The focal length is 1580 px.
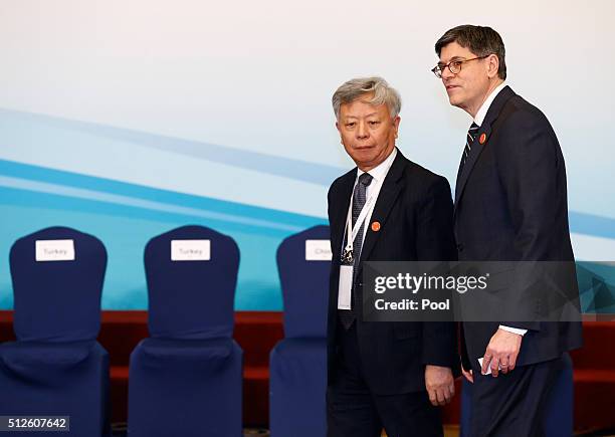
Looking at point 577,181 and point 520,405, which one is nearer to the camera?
point 520,405

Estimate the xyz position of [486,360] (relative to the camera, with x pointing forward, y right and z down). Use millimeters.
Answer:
(3930, 445, 351)

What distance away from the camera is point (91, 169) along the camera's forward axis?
966cm

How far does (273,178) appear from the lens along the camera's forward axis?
31.4ft

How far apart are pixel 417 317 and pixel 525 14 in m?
5.20

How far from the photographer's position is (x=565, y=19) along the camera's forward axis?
9.38 metres

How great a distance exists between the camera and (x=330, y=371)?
467cm

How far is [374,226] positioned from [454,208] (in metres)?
0.29

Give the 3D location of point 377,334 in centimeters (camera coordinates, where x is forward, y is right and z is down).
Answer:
(445, 20, 32)

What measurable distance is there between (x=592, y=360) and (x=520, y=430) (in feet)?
15.1

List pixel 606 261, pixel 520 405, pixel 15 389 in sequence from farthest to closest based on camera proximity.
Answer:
pixel 606 261 → pixel 15 389 → pixel 520 405

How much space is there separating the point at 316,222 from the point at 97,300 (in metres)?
2.14

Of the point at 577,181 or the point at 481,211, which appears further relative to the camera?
the point at 577,181

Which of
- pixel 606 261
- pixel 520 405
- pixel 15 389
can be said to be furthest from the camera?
pixel 606 261

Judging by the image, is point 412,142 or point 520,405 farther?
point 412,142

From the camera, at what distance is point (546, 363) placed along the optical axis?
3.94 metres

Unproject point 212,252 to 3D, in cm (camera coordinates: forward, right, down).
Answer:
(787, -47, 17)

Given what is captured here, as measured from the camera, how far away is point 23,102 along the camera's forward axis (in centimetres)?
977

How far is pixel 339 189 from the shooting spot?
499cm

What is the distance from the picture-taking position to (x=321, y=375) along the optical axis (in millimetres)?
6844

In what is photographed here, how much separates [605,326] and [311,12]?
267cm

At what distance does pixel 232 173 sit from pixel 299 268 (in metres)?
1.95

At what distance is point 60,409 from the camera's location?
7176 millimetres
